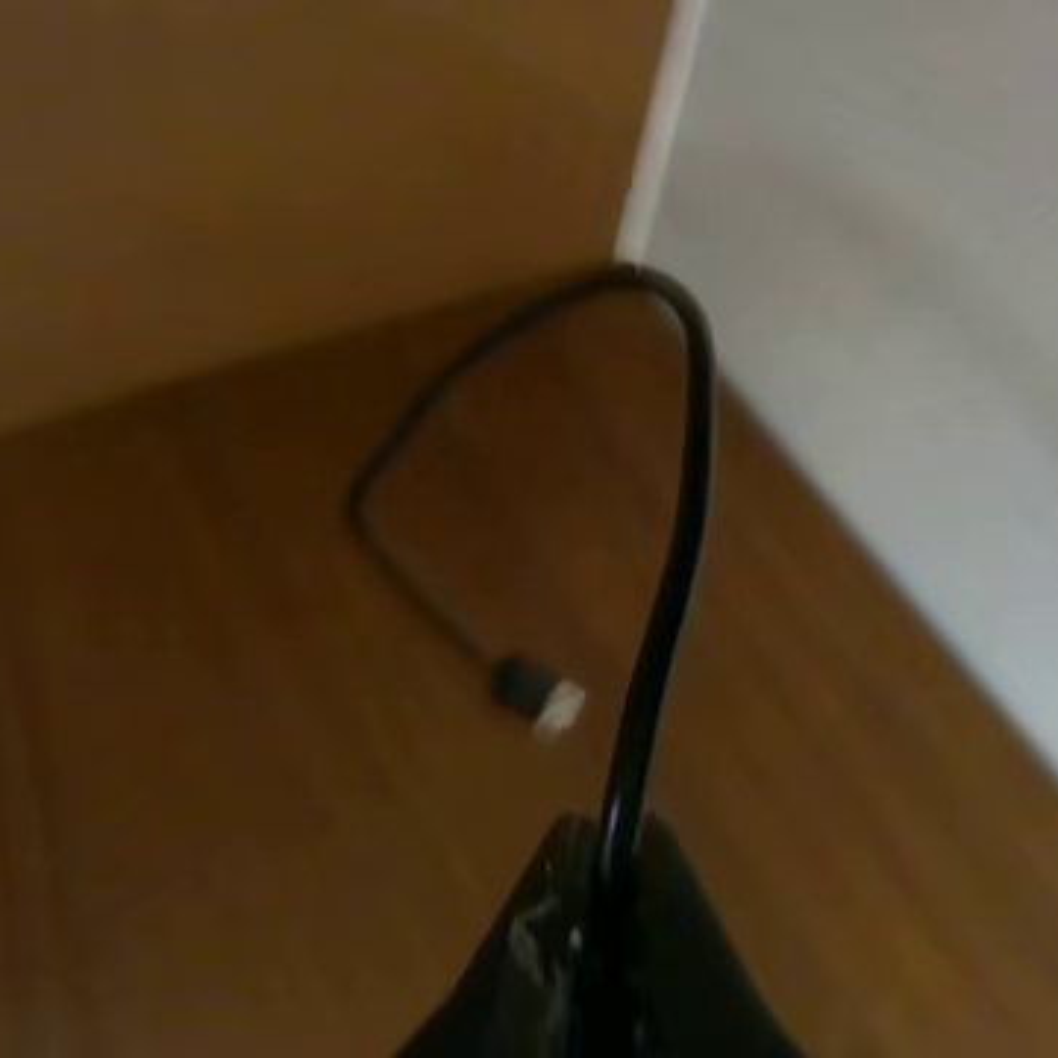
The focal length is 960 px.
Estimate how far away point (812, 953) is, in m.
0.380
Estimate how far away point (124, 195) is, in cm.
38.6
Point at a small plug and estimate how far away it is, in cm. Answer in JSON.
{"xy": [530, 689], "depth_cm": 41.4}
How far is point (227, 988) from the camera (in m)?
0.322
